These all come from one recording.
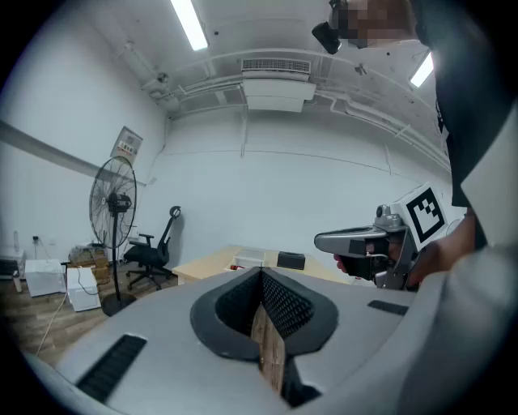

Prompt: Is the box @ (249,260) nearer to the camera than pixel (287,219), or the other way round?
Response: The box @ (249,260)

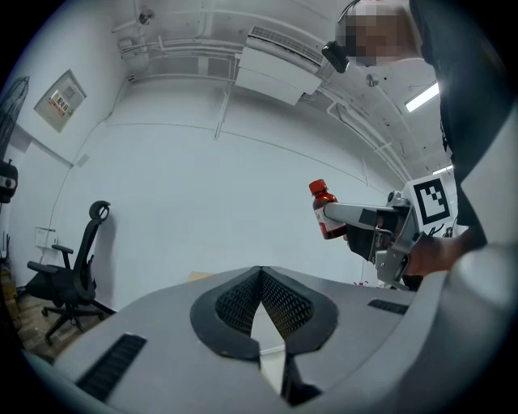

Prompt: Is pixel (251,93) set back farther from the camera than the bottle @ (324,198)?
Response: Yep

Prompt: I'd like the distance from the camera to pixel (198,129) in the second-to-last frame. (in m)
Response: Around 1.92 metres

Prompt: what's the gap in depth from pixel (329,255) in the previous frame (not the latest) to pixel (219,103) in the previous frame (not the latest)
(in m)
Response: Around 0.41 metres

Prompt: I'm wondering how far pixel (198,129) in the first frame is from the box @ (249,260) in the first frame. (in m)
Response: Around 2.40 metres

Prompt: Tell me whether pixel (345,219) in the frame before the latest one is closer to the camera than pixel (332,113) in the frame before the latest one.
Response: Yep

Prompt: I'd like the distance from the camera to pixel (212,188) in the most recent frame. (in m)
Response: Around 1.05 metres

